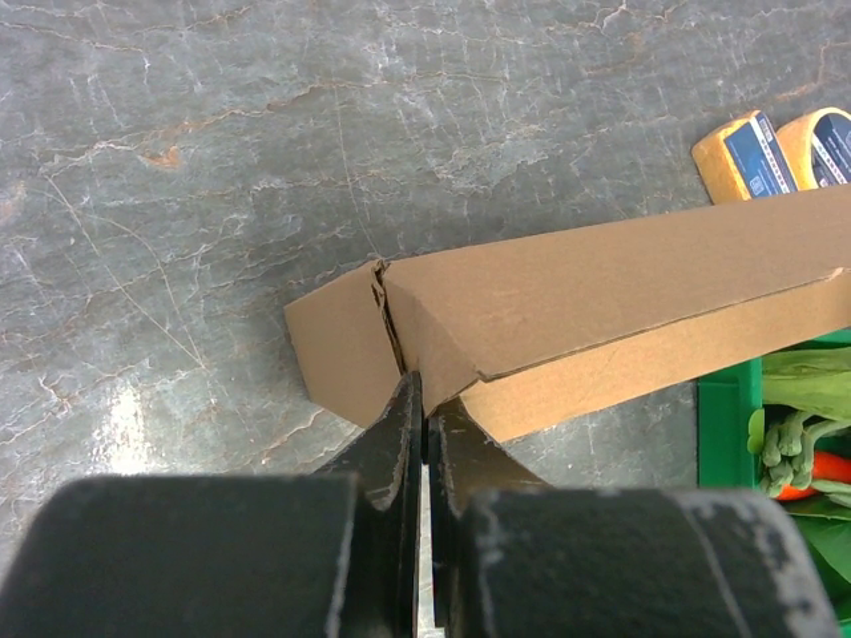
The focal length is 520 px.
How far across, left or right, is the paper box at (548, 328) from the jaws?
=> Right: 3.4 cm
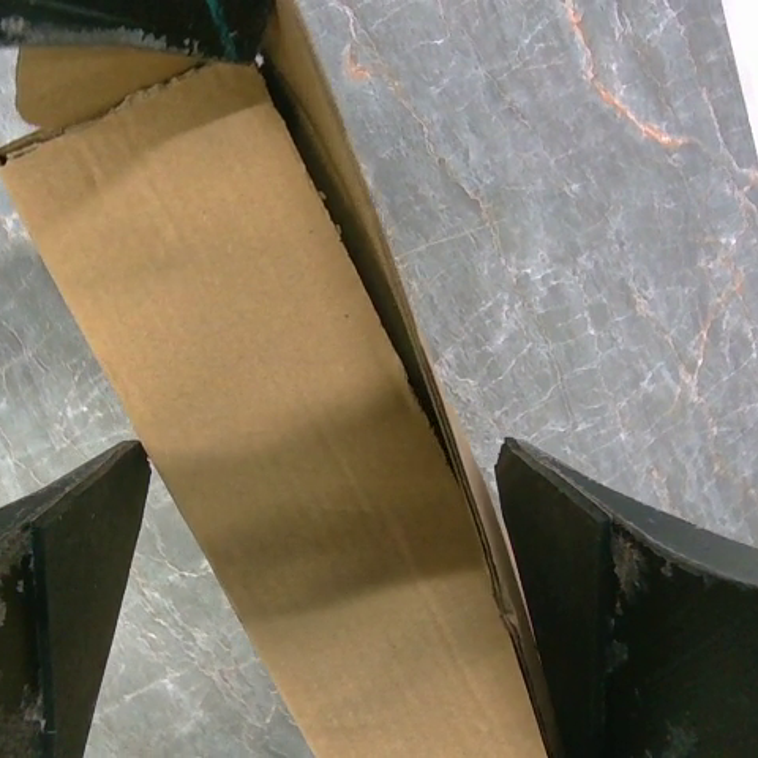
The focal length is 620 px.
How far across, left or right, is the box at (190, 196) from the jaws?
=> Left: 2.6 cm
